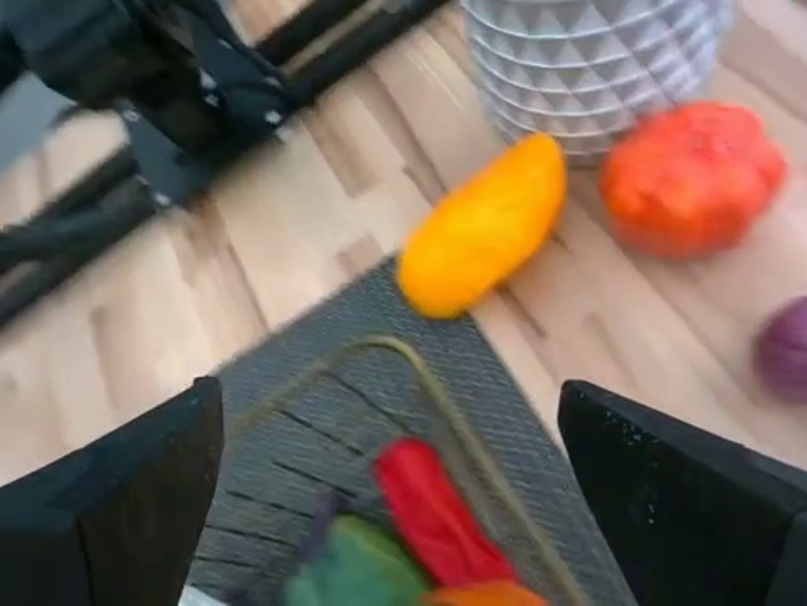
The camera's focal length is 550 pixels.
[request] Suppose the lens faces south horizontally: is the white patterned pot at [589, 61] more to the east or west of the image centre?
Options: east | west
[reply] west
[request] Should the camera swing left or right to bring the white patterned pot at [589, 61] toward the centre of the view?
Options: right | left
[reply] right
